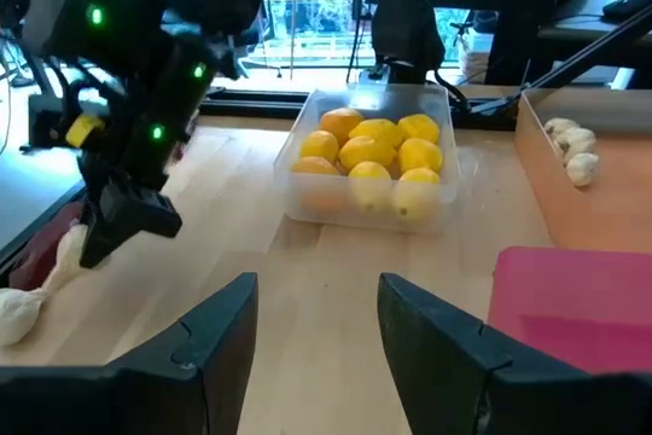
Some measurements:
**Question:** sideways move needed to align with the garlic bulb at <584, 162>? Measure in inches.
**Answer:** Estimate: 12.0 in to the right.

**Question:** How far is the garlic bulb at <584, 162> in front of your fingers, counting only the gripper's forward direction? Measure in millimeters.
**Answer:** Looks like 312 mm.

